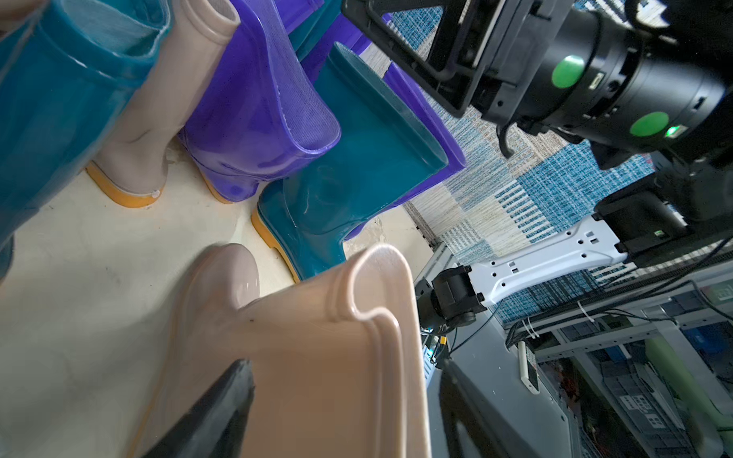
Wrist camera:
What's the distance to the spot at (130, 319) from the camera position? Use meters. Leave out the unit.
0.264
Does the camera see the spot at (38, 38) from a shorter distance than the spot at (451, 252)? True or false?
True.
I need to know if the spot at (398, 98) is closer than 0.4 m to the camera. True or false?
True.
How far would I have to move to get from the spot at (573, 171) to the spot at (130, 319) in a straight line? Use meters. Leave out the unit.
0.813
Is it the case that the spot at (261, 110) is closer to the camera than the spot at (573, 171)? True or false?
True.
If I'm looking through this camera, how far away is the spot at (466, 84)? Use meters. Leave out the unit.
0.134
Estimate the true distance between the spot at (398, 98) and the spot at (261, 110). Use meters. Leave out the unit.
0.155
